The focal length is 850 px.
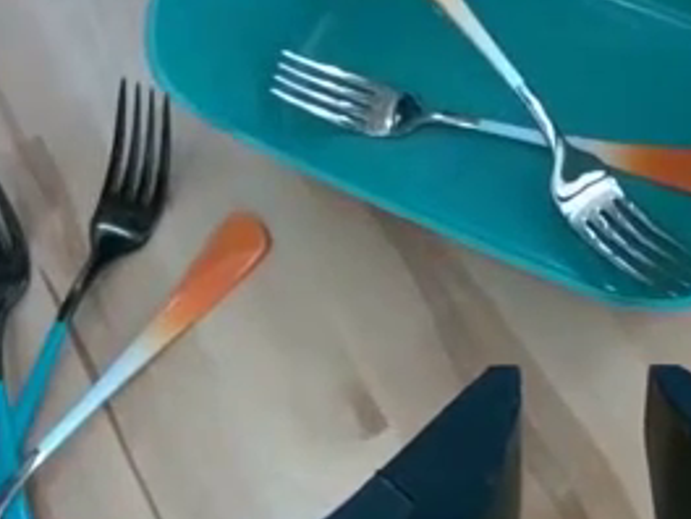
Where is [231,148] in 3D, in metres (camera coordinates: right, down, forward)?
(-0.043, -0.044, 0.352)

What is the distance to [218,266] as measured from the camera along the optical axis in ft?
1.109

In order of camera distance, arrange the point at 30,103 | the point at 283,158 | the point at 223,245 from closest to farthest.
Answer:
the point at 283,158 < the point at 223,245 < the point at 30,103

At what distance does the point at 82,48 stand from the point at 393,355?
7.29 inches

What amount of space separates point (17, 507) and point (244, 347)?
96 mm

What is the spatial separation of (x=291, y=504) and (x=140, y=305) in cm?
9.6

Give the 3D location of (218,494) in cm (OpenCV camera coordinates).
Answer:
(-4.3, 8.3, 31.6)

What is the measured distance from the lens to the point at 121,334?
13.46 inches

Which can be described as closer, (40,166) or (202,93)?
(202,93)

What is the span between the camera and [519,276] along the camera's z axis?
1.017 ft

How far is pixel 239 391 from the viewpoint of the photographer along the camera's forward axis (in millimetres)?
324

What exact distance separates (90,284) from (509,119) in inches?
6.73

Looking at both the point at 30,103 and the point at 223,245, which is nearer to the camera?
the point at 223,245

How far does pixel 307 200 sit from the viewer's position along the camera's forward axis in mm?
338

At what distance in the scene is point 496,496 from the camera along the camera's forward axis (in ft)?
0.234

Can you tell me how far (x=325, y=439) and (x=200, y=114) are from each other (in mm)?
120

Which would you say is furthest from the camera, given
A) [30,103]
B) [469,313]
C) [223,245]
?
[30,103]

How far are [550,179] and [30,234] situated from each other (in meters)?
0.203

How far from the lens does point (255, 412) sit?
321 mm

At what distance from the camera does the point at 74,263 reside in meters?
0.354

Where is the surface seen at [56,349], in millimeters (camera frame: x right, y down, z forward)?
(-105, 34, 344)

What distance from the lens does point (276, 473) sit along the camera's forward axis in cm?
31.3

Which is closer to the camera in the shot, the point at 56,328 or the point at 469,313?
the point at 469,313
